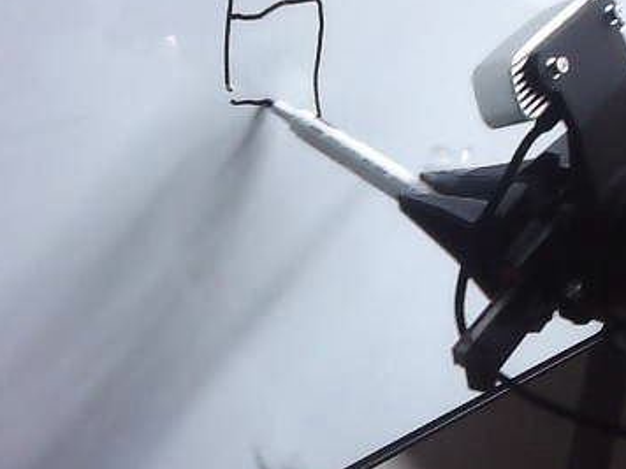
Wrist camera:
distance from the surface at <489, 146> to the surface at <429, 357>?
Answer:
178 millimeters
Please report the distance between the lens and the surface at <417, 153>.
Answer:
504 millimeters
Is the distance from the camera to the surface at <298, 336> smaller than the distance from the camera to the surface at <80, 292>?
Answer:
no
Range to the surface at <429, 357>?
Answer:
617 millimeters
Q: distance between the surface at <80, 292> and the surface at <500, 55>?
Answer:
259 millimeters
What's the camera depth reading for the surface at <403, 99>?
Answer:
476 millimeters
